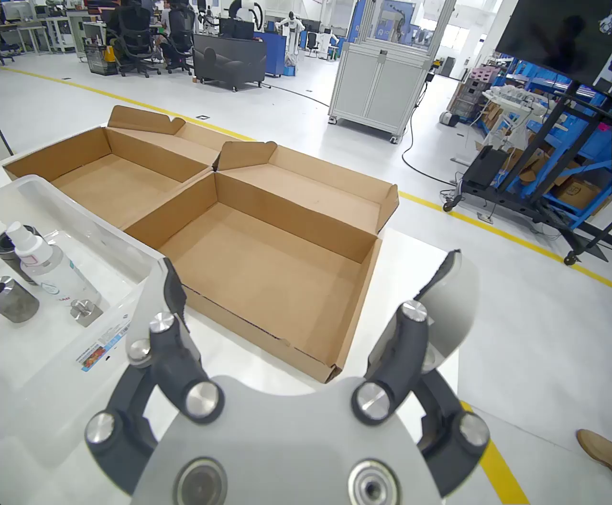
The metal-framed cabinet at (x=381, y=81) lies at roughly 7ft from the camera.
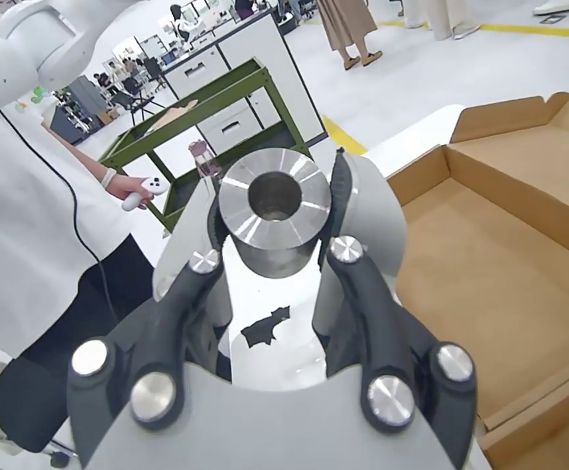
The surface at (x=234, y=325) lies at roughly 2ft from the camera.
